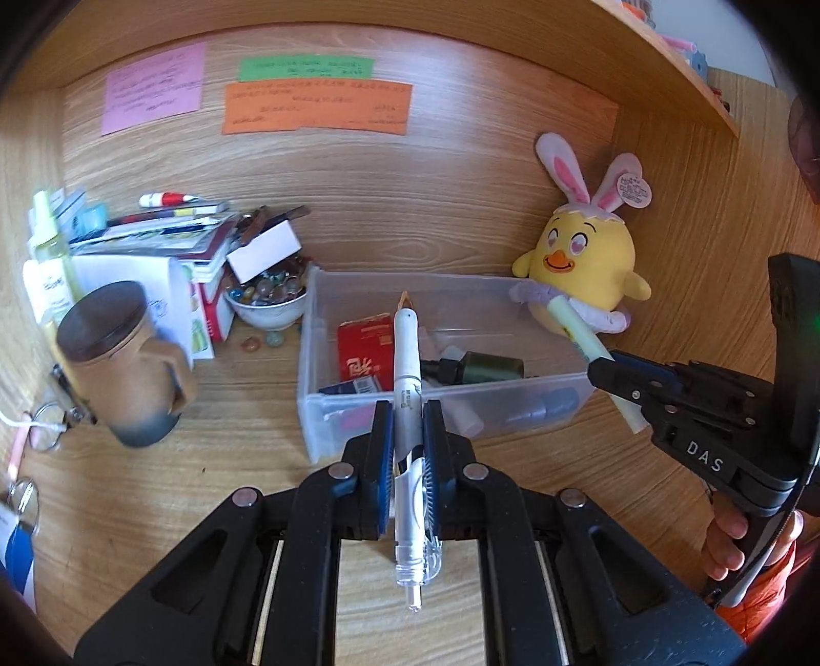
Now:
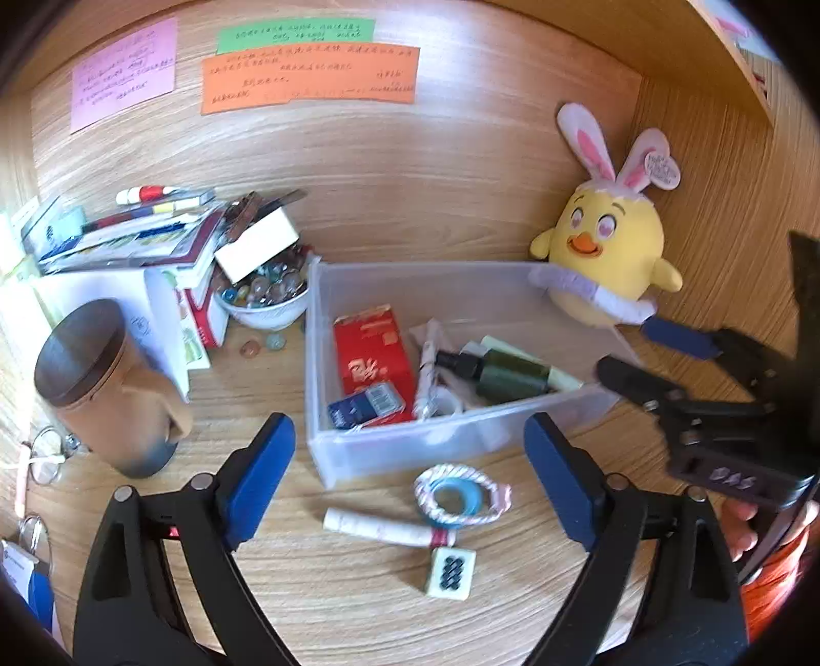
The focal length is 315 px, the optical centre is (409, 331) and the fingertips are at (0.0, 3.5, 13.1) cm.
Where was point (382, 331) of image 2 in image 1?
[379, 333]
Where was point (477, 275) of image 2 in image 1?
[462, 289]
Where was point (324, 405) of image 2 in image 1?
[314, 388]
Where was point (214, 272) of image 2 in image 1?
[225, 273]
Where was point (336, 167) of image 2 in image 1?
[336, 189]
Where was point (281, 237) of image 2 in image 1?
[285, 246]
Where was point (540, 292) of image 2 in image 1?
[519, 306]
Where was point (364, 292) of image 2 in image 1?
[355, 297]
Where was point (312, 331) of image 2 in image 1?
[307, 329]
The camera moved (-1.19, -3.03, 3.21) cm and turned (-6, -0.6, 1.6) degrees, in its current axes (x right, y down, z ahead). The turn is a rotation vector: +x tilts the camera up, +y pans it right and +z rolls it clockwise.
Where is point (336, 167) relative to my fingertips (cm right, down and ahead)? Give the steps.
In image 1: (336, 189)
Lens distortion: too large to triangulate
Depth ≈ 28.2 cm
Right of the camera ≈ -7.4 cm
Down from the camera ≈ -16.6 cm
Offset = (right, down, depth) - fingertips = (-7.4, -16.6, 28.2) - (0.0, 3.5, 13.1) = (-7.4, -20.1, 15.1) cm
Is that point where the fingertips would close? no
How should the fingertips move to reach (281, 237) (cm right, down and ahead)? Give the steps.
In image 1: (285, 246)
Lens distortion: small
With the camera's turn undone = (285, 246) rotated by (6, 0.6, -1.6) degrees = (282, 214)
Disparity in y = 214 - 237 = -23 px
Pixels from centre = 214 - 331 = -117 px
Depth = (focal length * move down - pixels from centre * move ahead) / disparity = (315 * (-3.03) - (-117) * 3.21) / (-23) = (-954.45 - (-375.57)) / (-23) = -578.88 / (-23) = 25.2 cm
Right of the camera ≈ -11.3 cm
Down from the camera ≈ -8.2 cm
Offset = (right, down, depth) - fingertips = (-11.3, -8.2, 25.2) - (0.0, 3.5, 13.1) = (-11.3, -11.7, 12.1) cm
Is that point where the fingertips would close? no
